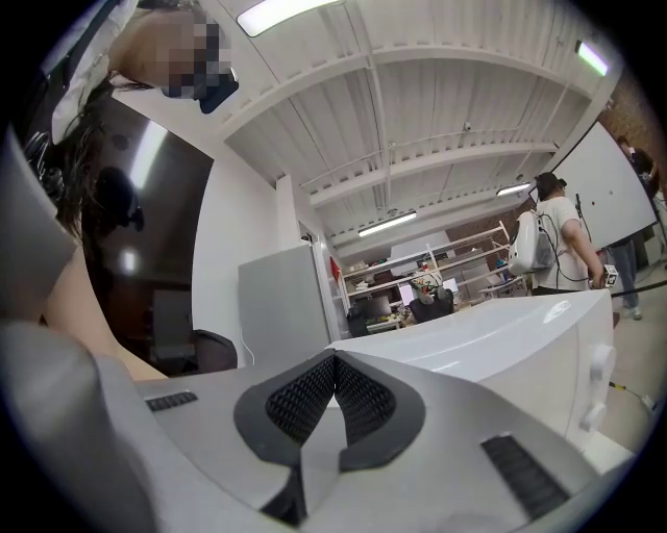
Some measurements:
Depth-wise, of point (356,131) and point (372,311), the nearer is point (356,131).
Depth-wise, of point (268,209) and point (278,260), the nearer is point (278,260).
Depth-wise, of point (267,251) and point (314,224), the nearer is point (267,251).
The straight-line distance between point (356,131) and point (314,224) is 1.3m.
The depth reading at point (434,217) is 3.4m.
